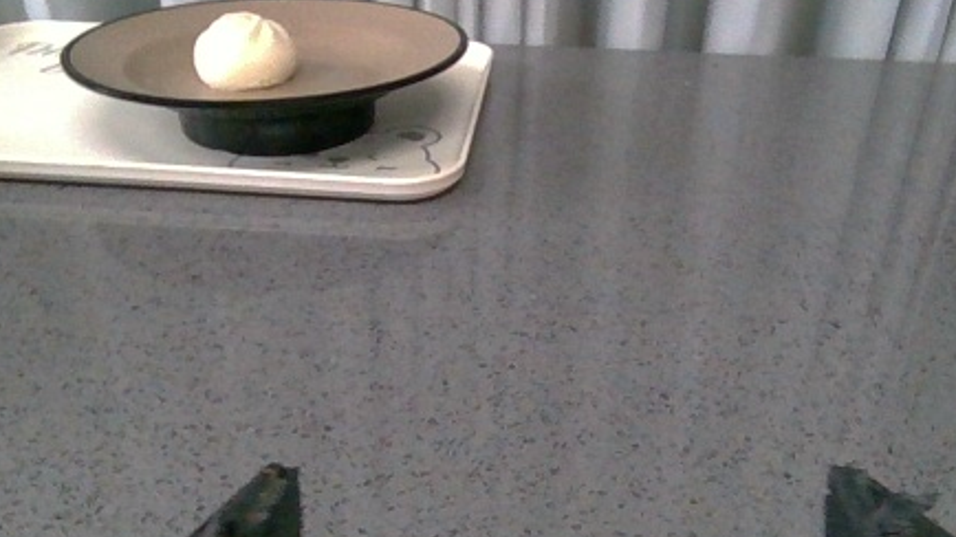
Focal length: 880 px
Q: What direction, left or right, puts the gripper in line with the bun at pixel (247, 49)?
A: left
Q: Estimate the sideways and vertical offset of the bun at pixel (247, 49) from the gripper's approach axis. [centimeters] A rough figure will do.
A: left: 14, down: 6
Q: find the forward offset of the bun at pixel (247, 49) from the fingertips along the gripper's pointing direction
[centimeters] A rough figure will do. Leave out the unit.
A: 42
